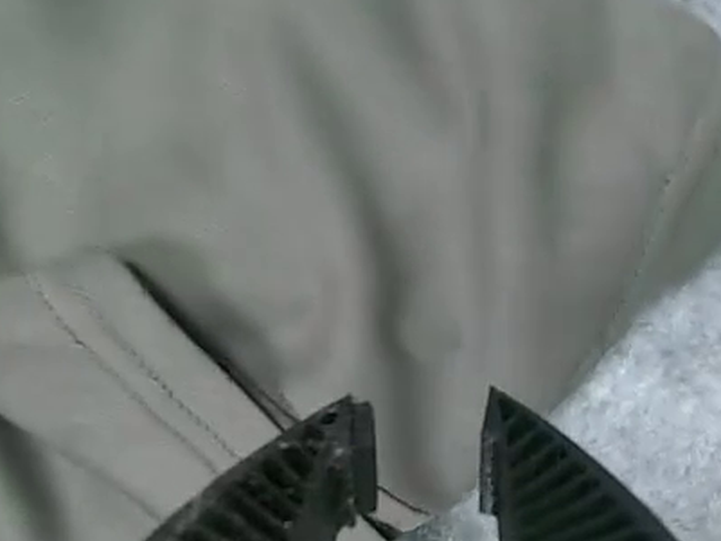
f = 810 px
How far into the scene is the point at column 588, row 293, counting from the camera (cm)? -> Approx. 19.0 cm.
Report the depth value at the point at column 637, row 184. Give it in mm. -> Approx. 184 mm.
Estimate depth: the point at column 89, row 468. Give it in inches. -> Approx. 8.1 in.
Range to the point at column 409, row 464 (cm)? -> Approx. 20.3 cm.
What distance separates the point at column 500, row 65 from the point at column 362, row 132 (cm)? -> Approx. 3.4 cm.
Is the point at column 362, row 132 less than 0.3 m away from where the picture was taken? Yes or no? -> Yes.
